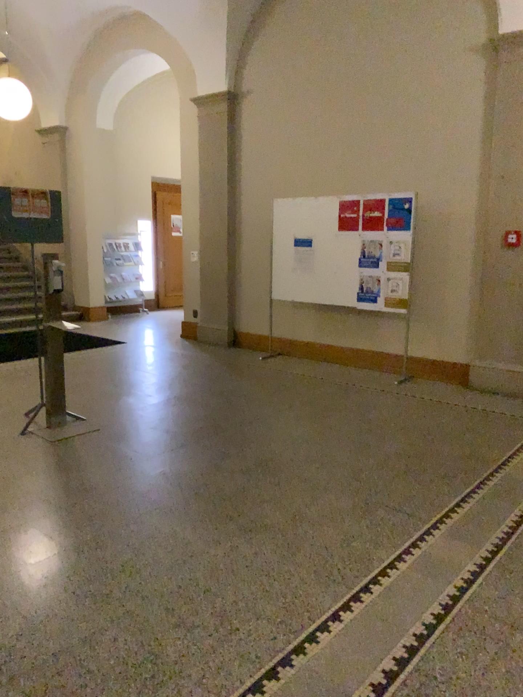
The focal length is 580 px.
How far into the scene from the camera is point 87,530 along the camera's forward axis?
2.87 meters

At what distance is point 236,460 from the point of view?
382 centimetres

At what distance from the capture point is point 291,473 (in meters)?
3.61

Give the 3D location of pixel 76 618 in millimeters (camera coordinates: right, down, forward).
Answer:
(-707, 1065, 2221)

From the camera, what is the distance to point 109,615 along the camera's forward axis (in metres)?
2.24

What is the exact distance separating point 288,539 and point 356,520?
0.42m

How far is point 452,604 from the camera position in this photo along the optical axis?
7.68 feet

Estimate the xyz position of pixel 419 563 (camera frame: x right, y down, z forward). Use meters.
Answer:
(0.72, 1.01, 2.63)

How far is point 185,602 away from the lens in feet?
7.65

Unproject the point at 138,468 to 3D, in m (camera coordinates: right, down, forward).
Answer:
(-0.77, 0.81, 3.66)

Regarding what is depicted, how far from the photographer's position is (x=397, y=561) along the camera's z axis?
264cm

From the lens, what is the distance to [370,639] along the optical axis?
2119 millimetres

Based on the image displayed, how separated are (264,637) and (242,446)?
1975 mm

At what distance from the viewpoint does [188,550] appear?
271 centimetres

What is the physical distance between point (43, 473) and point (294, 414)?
80.3 inches

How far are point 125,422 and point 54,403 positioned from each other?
1.82ft

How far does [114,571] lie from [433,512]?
166 cm
